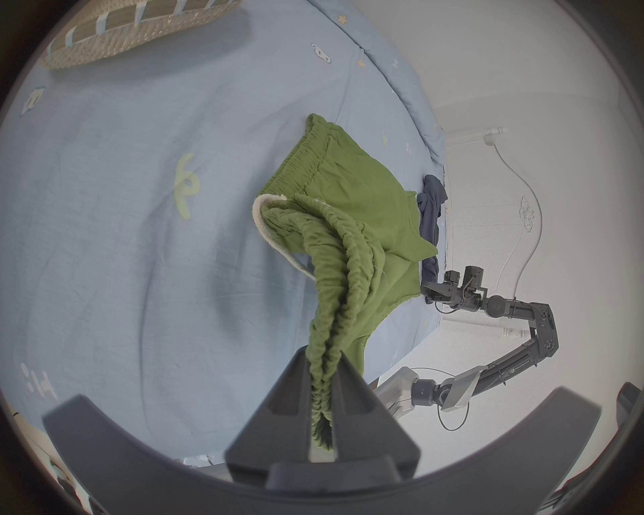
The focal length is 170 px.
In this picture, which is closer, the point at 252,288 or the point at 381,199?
the point at 252,288

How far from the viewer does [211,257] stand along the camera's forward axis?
0.418ft

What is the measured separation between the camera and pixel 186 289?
0.114 meters

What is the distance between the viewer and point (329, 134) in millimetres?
194

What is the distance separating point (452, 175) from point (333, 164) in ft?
4.414

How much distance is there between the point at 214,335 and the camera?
127mm

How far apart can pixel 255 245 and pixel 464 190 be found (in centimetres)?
138.2

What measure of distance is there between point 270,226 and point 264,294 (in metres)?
0.065

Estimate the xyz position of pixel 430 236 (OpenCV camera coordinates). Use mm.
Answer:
(377, -72, 539)

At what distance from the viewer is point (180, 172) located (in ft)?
0.345

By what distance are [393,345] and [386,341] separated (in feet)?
0.178

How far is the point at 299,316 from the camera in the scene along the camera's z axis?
0.190 m

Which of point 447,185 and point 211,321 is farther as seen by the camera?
point 447,185

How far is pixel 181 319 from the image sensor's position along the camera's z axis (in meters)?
0.109

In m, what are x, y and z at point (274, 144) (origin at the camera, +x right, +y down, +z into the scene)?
(-0.049, -0.121, 0.162)

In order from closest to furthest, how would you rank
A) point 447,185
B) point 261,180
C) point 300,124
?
point 261,180, point 300,124, point 447,185

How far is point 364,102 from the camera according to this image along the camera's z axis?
29.6cm

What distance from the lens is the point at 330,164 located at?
186 millimetres

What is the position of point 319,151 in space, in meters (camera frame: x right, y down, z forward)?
(-0.003, -0.123, 0.181)

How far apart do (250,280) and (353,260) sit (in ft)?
0.354

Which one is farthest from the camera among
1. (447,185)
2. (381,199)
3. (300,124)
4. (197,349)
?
(447,185)

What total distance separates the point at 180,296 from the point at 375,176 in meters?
0.268

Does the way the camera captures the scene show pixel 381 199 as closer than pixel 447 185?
Yes
